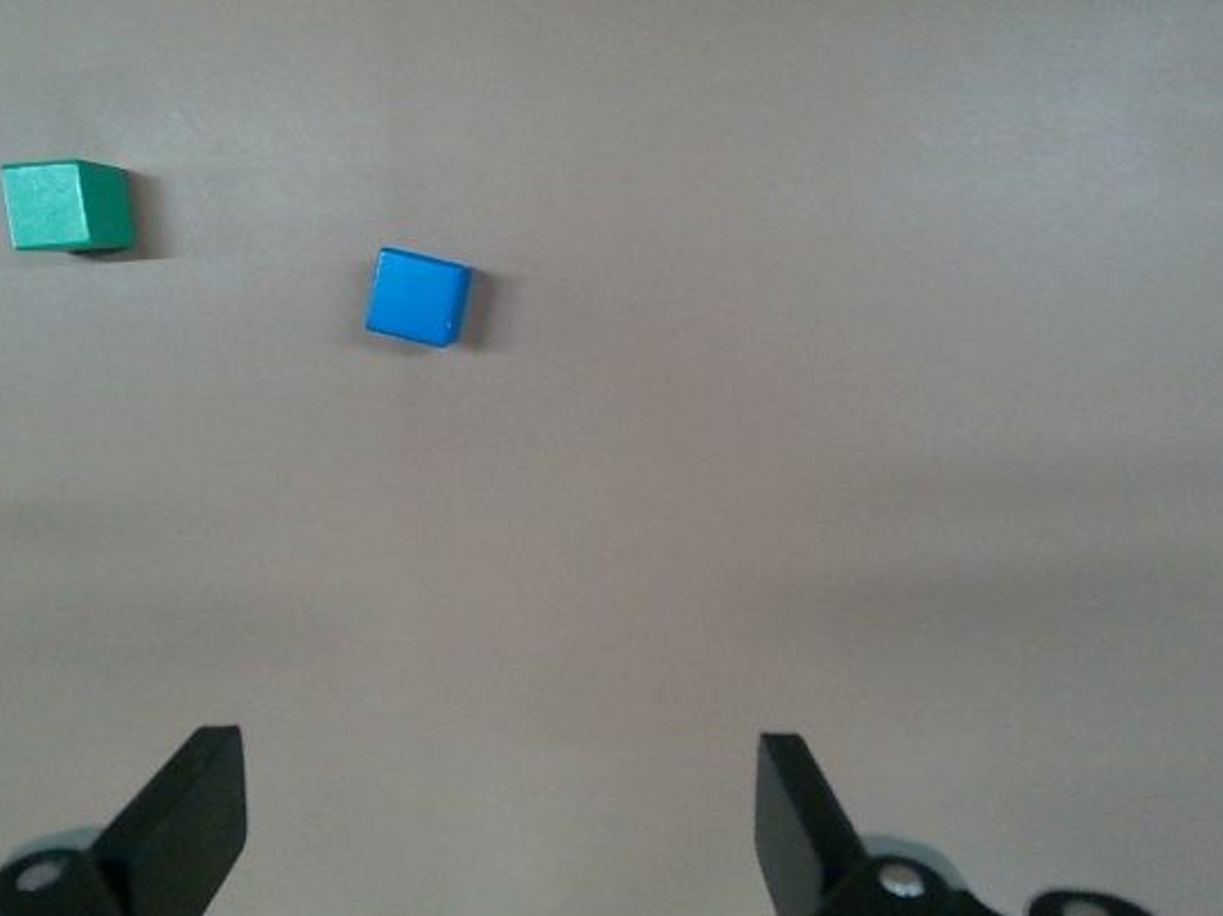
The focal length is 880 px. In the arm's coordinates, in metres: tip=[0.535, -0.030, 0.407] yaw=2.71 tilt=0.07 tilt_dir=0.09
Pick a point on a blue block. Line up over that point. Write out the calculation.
Blue block: at (418, 292)
Going straight down, the gripper lands at: (584, 432)
Gap right in the picture: about -0.094 m
Gap up in the picture: about 0.091 m
Picture right, in the arm's axes = (cos(yaw), sin(yaw)) = (cos(2.71), sin(2.71)) = (-0.908, 0.418)
Picture up, in the arm's axes = (-sin(yaw), cos(yaw)) = (-0.418, -0.908)
Move = gap right * picture right + gap up * picture up = -0.094 * (-0.908, 0.418) + 0.091 * (-0.418, -0.908) = (0.047, -0.122) m
Target = tip + move = (0.535, -0.030) + (0.047, -0.122) = (0.582, -0.152) m
Length of the move = sqrt(0.047^2 + (-0.122)^2) = 0.131 m
Lined up already (within 0.02 m)? 0.131 >= 0.02, so no
